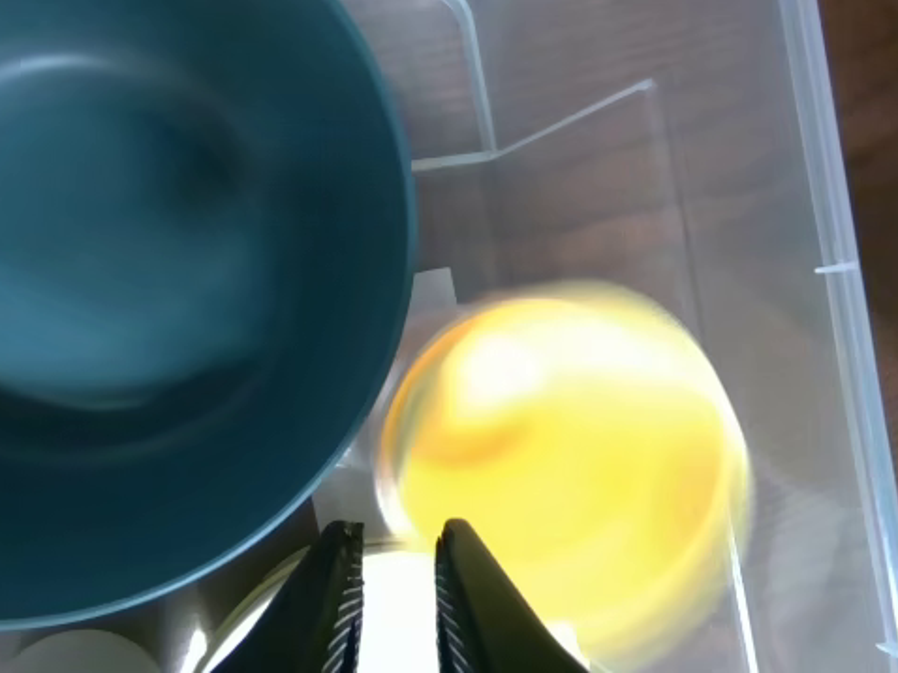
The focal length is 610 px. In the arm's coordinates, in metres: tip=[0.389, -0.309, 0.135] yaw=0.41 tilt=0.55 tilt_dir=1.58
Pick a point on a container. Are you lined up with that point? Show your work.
Container: pixel (620, 119)
Spot straight below the gripper: (335, 490)
Gap right in the picture: about 0.133 m
Gap up in the picture: about 0.134 m
Picture right, in the arm's axes = (cos(yaw), sin(yaw)) = (cos(0.41), sin(0.41)) = (0.917, 0.399)
Picture up, in the arm's axes = (-sin(yaw), cos(yaw)) = (-0.399, 0.917)
Move = gap right * picture right + gap up * picture up = 0.133 * (0.917, 0.399) + 0.134 * (-0.399, 0.917) = (0.068, 0.176) m
New position = tip + move = (0.389, -0.309) + (0.068, 0.176) = (0.457, -0.133) m
Length of the move = sqrt(0.068^2 + 0.176^2) = 0.189 m
Lined up (within 0.02 m)? 0.189 >= 0.02, so no
